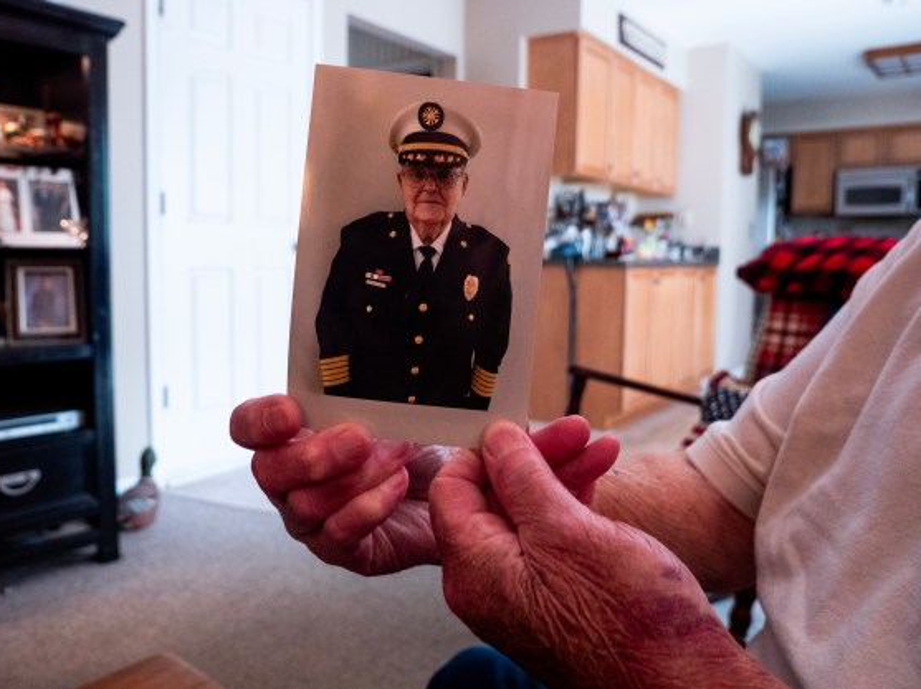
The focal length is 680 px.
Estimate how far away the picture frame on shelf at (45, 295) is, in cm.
209.8
